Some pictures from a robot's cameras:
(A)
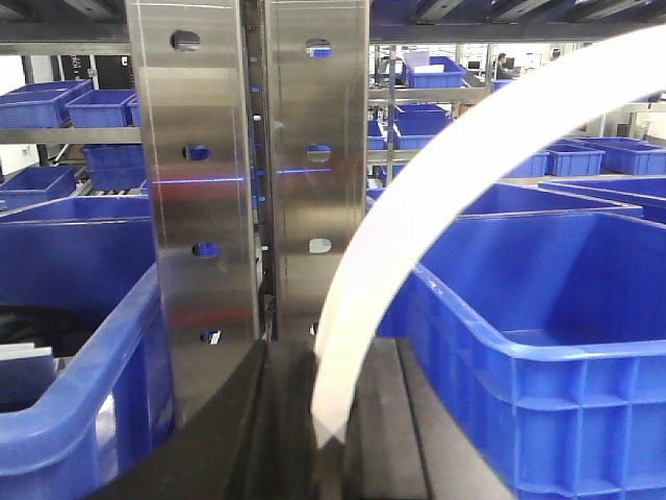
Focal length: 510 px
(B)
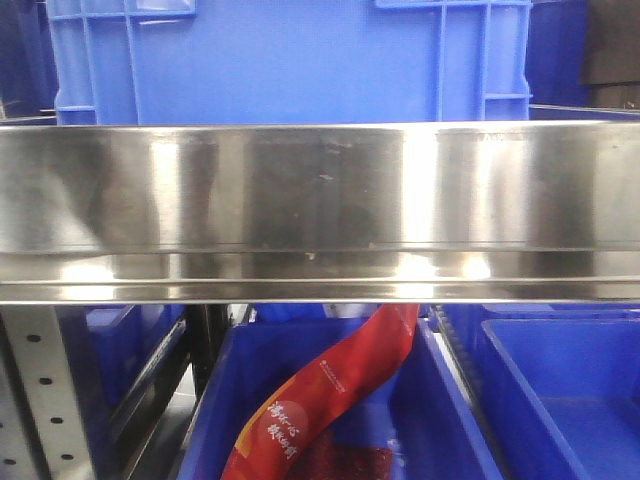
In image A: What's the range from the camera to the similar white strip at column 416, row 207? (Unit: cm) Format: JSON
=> {"answer_cm": 9.3}
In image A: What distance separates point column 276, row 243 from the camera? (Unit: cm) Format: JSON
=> {"answer_cm": 27.2}
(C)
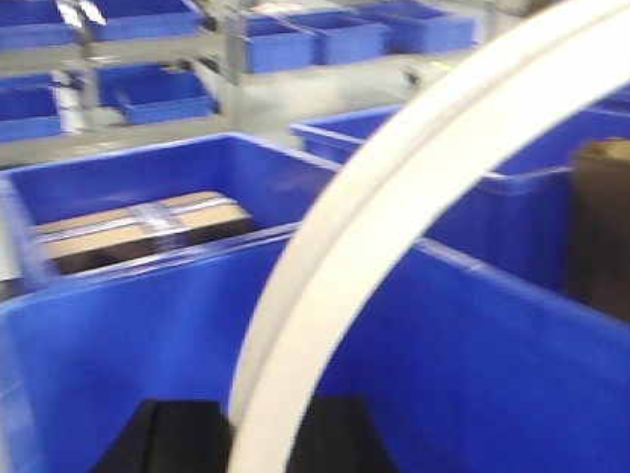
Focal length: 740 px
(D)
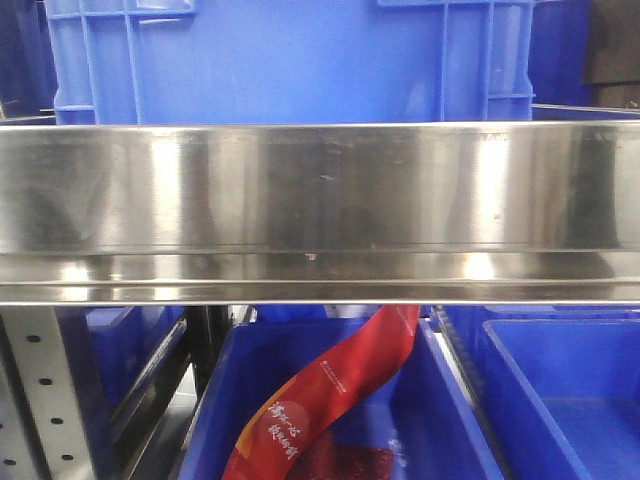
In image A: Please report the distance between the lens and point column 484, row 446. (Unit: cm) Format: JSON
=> {"answer_cm": 33.5}
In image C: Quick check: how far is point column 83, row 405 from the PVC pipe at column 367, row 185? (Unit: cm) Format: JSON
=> {"answer_cm": 49.5}
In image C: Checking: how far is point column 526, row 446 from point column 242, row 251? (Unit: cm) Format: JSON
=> {"answer_cm": 24.4}
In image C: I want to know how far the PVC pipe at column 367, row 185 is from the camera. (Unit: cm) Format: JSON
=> {"answer_cm": 10.8}
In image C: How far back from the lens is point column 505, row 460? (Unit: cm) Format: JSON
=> {"answer_cm": 53.1}
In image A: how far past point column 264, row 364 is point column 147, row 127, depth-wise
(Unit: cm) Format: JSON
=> {"answer_cm": 11.2}
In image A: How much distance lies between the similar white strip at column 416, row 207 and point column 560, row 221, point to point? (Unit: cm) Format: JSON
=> {"answer_cm": 64.6}
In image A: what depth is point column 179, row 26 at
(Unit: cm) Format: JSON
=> {"answer_cm": 22.3}
